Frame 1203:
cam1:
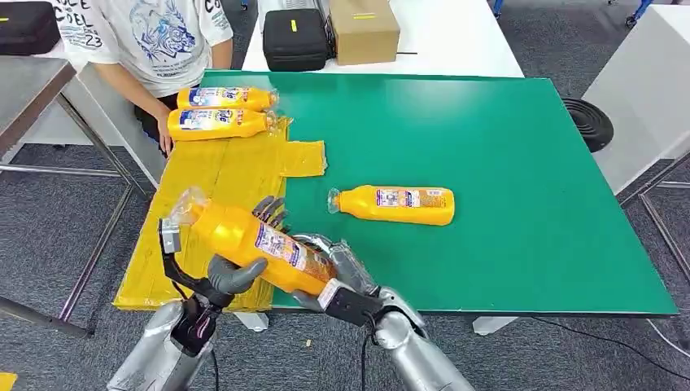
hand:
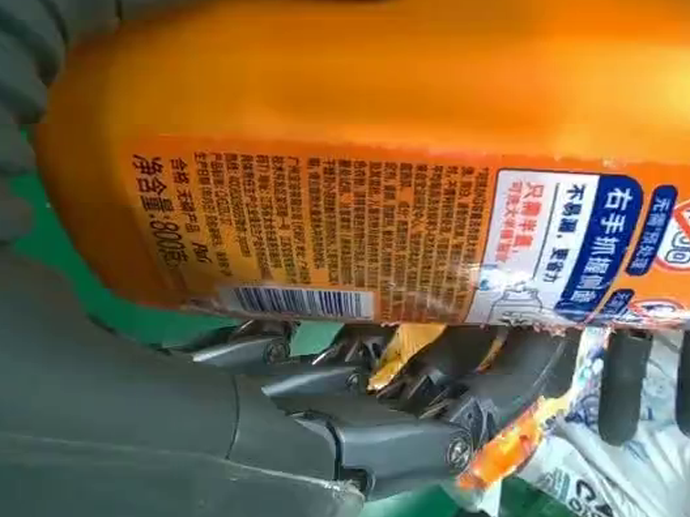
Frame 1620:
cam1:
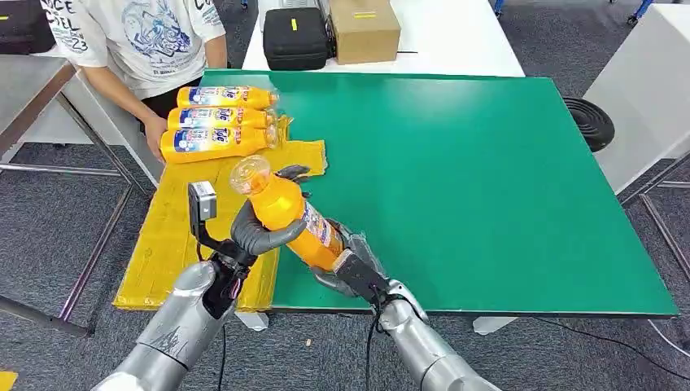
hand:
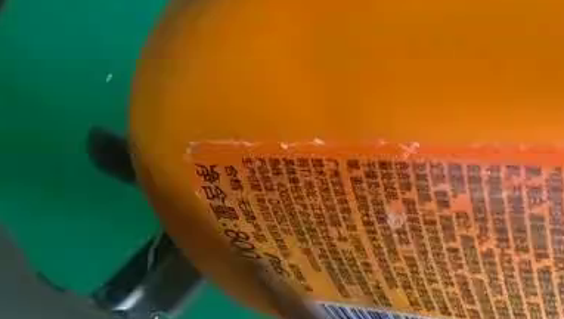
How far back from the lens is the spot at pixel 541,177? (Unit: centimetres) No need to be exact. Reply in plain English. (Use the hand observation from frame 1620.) 8cm from the camera.
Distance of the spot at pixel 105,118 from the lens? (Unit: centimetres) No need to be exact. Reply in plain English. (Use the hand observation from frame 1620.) It's roughly 21cm from the lens.
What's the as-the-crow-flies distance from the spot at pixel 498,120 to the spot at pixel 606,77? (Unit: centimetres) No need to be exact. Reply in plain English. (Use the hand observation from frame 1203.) 2cm
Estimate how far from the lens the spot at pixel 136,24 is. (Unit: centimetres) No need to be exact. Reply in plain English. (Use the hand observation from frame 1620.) That's 20cm.
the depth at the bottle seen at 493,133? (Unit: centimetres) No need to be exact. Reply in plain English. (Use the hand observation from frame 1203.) Maybe 9cm.
